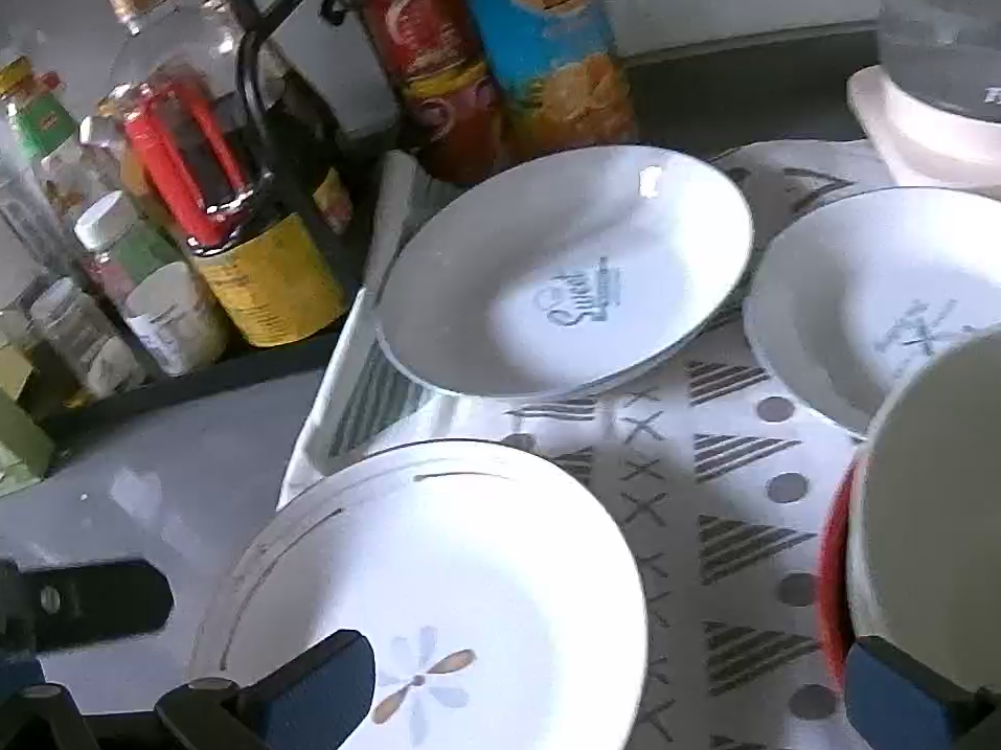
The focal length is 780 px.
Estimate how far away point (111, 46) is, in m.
0.426
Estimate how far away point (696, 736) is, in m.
0.268
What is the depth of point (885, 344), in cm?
34.7
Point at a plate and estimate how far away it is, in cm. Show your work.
Position in the image: (563, 275)
Edges: (383, 345), (747, 205)
Apparent span = sqrt((747 - 383)^2 + (345 - 205)^2) = 390 px
Real span ≈ 20.0 cm
Depth = focal length * real span / apparent span = 780 * 20.0 / 390 = 40.0 cm
